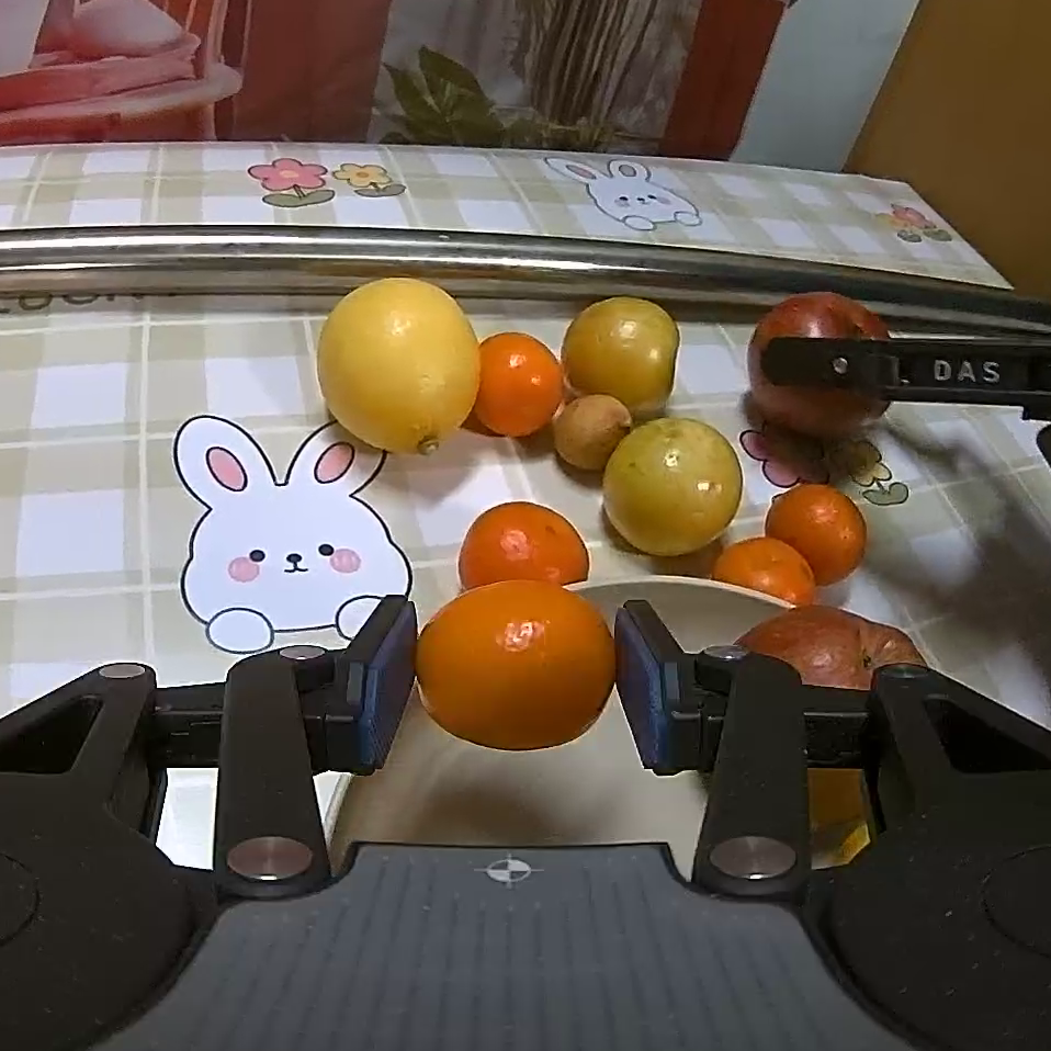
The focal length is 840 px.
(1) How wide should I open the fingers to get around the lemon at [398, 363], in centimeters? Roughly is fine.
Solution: 5
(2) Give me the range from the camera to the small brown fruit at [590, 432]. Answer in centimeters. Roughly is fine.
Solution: 28
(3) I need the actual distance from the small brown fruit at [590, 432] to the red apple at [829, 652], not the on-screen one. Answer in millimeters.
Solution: 120
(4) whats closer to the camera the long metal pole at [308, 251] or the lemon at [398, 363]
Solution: lemon
